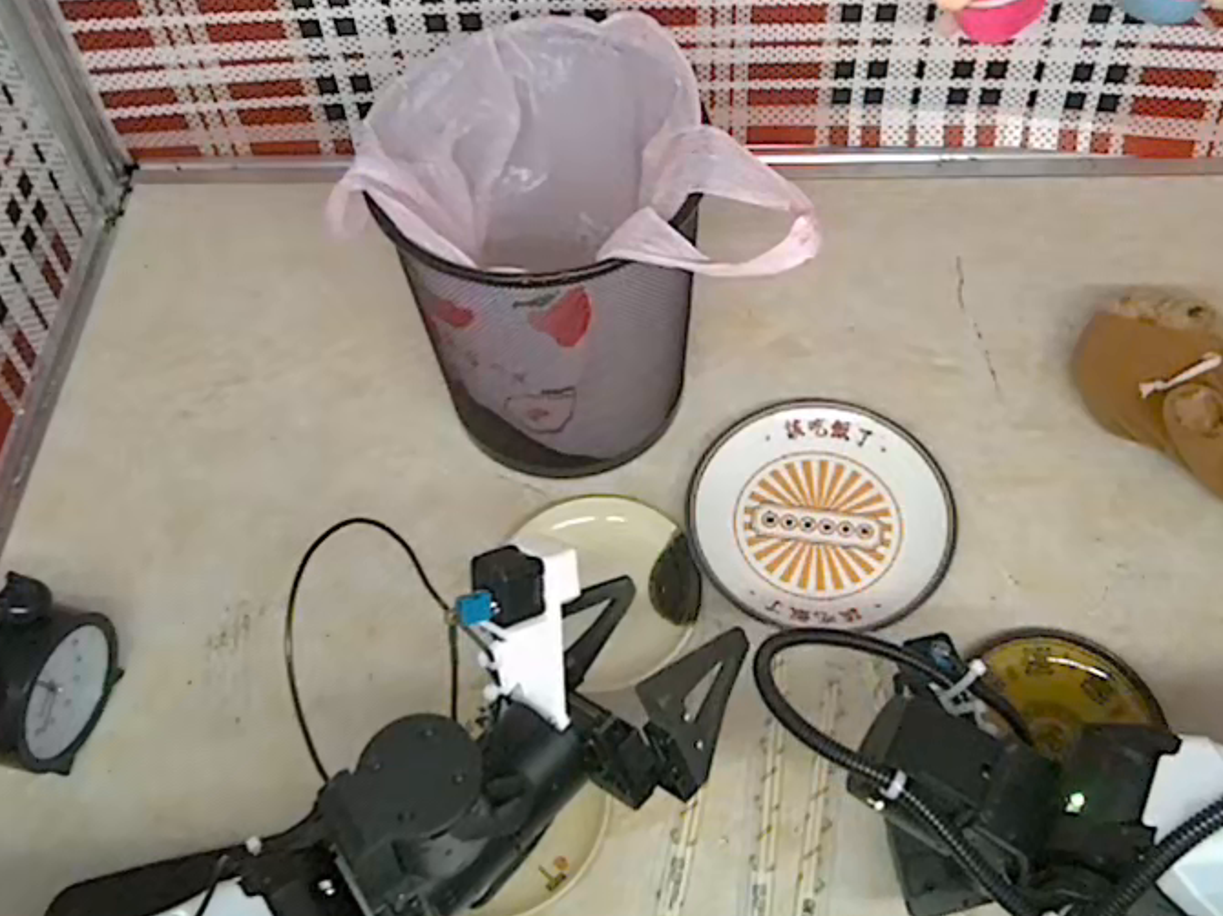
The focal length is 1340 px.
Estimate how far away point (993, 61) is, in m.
1.230
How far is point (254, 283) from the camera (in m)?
1.162
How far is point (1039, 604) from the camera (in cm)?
96.3
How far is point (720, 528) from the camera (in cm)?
99.0
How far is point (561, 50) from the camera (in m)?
0.950
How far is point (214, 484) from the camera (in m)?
1.037
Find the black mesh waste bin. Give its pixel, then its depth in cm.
(559, 367), 90.6 cm
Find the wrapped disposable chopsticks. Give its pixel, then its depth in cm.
(813, 856), 84.8 cm
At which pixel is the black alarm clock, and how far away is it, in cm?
(31, 683), 82.7 cm
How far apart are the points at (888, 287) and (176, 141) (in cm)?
68.3
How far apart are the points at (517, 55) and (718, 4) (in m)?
0.281
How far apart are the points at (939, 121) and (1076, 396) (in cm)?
33.4
